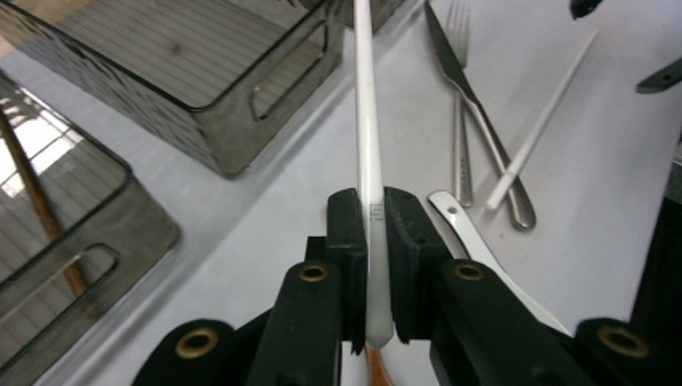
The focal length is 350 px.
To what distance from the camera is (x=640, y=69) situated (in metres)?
0.317

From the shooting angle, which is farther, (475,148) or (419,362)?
(475,148)

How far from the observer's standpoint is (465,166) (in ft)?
0.848

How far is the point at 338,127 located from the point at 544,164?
0.160 m

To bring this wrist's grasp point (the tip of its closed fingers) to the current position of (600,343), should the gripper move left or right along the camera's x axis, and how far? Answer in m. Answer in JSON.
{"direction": "right", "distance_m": 0.031}

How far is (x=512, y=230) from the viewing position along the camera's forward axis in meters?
0.239

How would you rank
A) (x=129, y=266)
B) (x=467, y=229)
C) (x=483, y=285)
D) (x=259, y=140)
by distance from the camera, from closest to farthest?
(x=483, y=285) < (x=129, y=266) < (x=467, y=229) < (x=259, y=140)

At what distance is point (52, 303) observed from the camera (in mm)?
203

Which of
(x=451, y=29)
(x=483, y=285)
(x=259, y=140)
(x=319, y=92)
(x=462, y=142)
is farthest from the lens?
(x=451, y=29)

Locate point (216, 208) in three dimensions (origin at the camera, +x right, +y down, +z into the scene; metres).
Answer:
(-0.085, 0.010, 0.238)

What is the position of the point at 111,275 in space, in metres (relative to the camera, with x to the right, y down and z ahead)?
(-0.124, 0.044, 0.187)

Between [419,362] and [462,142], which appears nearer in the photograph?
[419,362]

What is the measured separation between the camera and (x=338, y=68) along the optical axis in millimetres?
300

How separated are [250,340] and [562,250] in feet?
0.786

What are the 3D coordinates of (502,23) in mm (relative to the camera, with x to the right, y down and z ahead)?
(157, -166, 337)

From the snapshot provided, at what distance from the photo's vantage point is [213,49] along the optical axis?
0.994 feet

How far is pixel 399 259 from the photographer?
82 millimetres

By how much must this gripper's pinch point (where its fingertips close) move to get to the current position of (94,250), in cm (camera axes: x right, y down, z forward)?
(-12.7, 1.9, 5.2)

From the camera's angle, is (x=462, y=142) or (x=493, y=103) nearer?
(x=462, y=142)

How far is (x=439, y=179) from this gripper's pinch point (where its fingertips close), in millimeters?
156

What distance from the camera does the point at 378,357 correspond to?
0.192 m

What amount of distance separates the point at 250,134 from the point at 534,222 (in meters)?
0.201

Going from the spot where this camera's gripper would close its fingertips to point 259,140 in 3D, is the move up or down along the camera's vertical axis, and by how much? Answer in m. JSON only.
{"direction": "up", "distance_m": 0.045}

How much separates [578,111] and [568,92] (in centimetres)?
2.1

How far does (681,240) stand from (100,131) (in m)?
0.463

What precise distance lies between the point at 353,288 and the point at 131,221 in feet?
0.483

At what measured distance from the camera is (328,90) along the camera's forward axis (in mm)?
289
